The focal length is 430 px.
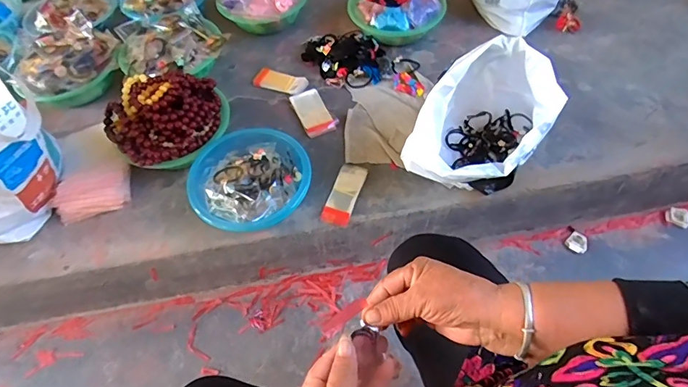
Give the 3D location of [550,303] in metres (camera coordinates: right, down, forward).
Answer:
(0.170, 0.090, 0.353)

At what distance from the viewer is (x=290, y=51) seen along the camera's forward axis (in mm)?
1098

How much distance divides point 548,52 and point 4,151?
1.196 m

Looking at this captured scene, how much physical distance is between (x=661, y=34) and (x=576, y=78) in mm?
288

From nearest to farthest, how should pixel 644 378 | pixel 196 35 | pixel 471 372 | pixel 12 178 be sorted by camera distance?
1. pixel 644 378
2. pixel 471 372
3. pixel 12 178
4. pixel 196 35

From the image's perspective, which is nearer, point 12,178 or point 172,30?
point 12,178

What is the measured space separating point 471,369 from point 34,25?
1.330 meters

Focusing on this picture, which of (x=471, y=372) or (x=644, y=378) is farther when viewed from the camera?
(x=471, y=372)

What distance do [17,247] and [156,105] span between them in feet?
1.273

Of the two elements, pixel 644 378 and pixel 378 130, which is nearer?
pixel 644 378

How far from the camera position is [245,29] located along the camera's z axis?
1148 mm

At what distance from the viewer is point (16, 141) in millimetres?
713

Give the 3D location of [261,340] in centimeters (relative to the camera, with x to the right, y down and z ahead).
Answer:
(-17.3, 30.7, 89.3)

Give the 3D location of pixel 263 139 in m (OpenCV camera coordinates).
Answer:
(-0.161, -0.108, 0.857)

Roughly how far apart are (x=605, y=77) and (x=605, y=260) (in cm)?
43.4

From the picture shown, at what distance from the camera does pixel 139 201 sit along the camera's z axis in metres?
0.883

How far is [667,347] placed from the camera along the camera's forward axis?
25.3 cm

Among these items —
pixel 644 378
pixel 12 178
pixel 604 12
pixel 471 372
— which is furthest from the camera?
pixel 604 12

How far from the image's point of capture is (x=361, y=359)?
0.398 metres

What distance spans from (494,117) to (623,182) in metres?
0.284

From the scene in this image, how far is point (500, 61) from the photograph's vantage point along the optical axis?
81.1 centimetres

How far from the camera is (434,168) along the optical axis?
773 mm

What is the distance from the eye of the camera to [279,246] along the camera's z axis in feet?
2.781
